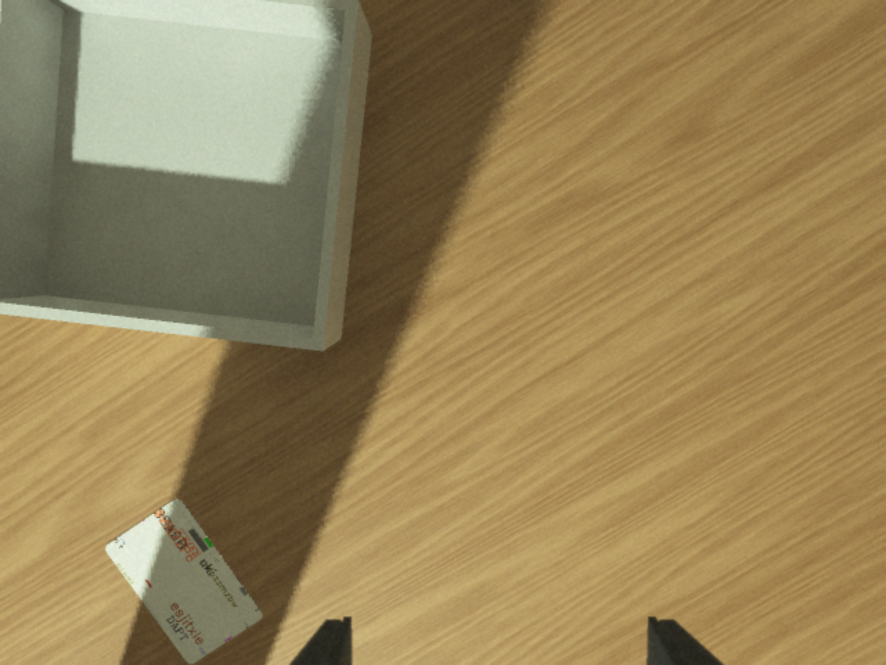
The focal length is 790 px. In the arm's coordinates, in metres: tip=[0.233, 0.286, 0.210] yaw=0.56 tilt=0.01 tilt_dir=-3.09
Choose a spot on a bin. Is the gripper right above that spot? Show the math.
Bin: pixel (182, 164)
Spot straight below the gripper: (473, 399)
Offset right in the image ~ -0.160 m
Offset up in the image ~ 0.132 m
Image right, in the arm's axes = (cos(yaw), sin(yaw)) = (cos(0.56), sin(0.56)) = (0.847, 0.531)
Image up, in the arm's axes = (-sin(yaw), cos(yaw)) = (-0.531, 0.847)
Move = offset right * image right + offset up * image up = -0.160 * (0.847, 0.531) + 0.132 * (-0.531, 0.847) = (-0.206, 0.027) m
Target = tip + move = (0.233, 0.286) + (-0.206, 0.027) = (0.027, 0.313) m
Distance to move = sqrt((-0.206)**2 + 0.027**2) = 0.208 m
Lined up (within 0.02 m)? 0.208 >= 0.02, so no
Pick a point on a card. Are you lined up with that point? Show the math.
Card: pixel (184, 581)
Spot straight below the gripper: (473, 399)
Offset right in the image ~ -0.168 m
Offset up in the image ~ -0.106 m
Image right, in the arm's axes = (cos(yaw), sin(yaw)) = (cos(0.56), sin(0.56)) = (0.847, 0.531)
Image up, in the arm's axes = (-sin(yaw), cos(yaw)) = (-0.531, 0.847)
Move = offset right * image right + offset up * image up = -0.168 * (0.847, 0.531) + (-0.106) * (-0.531, 0.847) = (-0.086, -0.179) m
Target = tip + move = (0.233, 0.286) + (-0.086, -0.179) = (0.147, 0.107) m
Distance to move = sqrt((-0.086)**2 + (-0.179)**2) = 0.199 m
Lined up (within 0.02 m)? 0.199 >= 0.02, so no
